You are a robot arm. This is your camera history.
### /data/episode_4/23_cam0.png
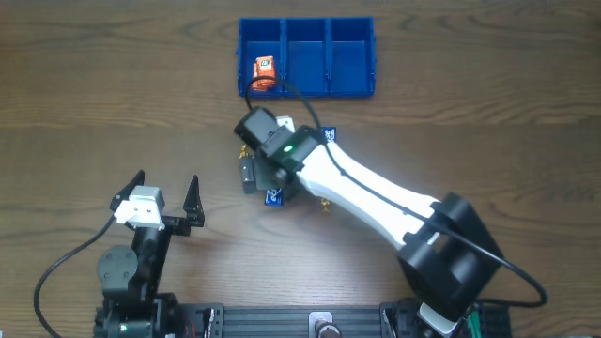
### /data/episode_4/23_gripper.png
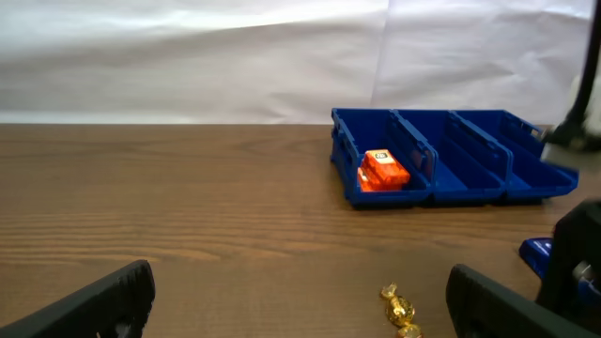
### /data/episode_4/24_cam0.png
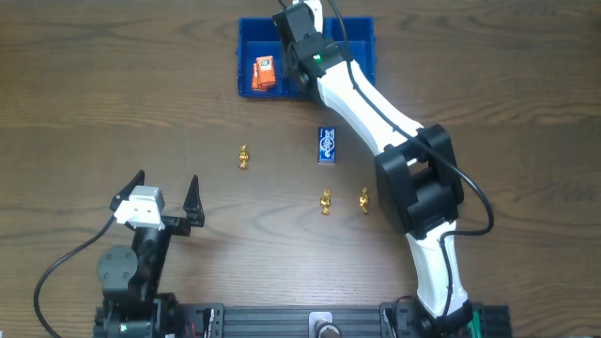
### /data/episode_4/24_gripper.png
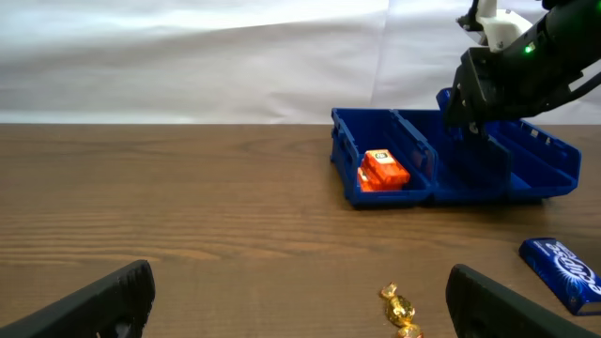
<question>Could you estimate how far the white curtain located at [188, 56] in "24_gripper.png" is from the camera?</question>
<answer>53.2 centimetres</answer>
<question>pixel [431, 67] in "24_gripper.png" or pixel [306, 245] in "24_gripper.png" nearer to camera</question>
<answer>Pixel [306, 245] in "24_gripper.png"</answer>
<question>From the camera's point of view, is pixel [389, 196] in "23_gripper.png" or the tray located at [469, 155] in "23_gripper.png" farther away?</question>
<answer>The tray located at [469, 155] in "23_gripper.png"</answer>
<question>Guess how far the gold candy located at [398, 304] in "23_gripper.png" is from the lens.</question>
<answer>26.7 centimetres</answer>
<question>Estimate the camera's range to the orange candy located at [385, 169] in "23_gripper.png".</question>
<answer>39.2 centimetres</answer>
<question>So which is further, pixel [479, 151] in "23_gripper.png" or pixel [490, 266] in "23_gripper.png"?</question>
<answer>Pixel [479, 151] in "23_gripper.png"</answer>
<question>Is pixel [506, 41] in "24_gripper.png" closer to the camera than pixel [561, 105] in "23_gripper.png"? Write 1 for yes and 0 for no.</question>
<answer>1</answer>
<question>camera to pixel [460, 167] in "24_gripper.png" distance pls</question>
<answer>45.3 centimetres</answer>
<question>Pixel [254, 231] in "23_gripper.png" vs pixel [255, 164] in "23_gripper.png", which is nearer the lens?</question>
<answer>Pixel [254, 231] in "23_gripper.png"</answer>
